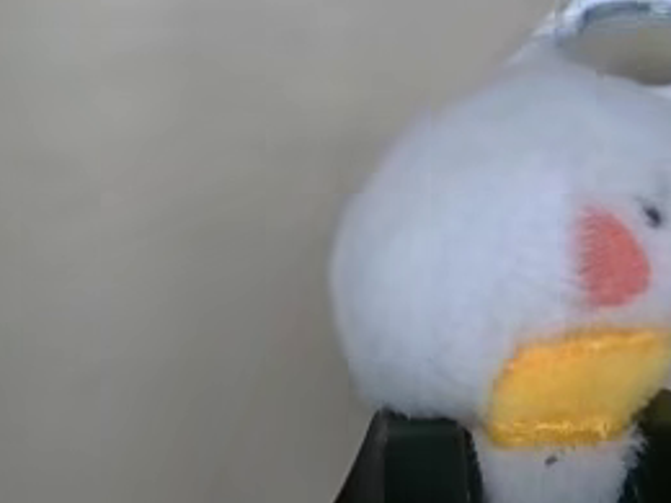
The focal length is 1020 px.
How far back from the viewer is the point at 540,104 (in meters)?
0.086

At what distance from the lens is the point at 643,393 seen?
0.076 metres

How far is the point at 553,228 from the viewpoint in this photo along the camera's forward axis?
0.252 ft

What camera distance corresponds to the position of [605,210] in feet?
0.254

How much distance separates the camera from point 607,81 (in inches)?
3.46

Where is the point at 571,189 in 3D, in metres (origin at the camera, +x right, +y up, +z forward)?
(0.018, 0.005, 0.078)

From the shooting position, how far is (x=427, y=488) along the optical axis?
70 mm

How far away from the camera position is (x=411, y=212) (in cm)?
8.9

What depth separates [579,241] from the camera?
7.6 cm

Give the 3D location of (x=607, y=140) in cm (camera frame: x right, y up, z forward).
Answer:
(2.2, 0.9, 8.1)

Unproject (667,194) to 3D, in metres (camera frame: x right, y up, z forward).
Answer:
(0.026, 0.005, 0.080)

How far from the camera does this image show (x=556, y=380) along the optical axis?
74mm
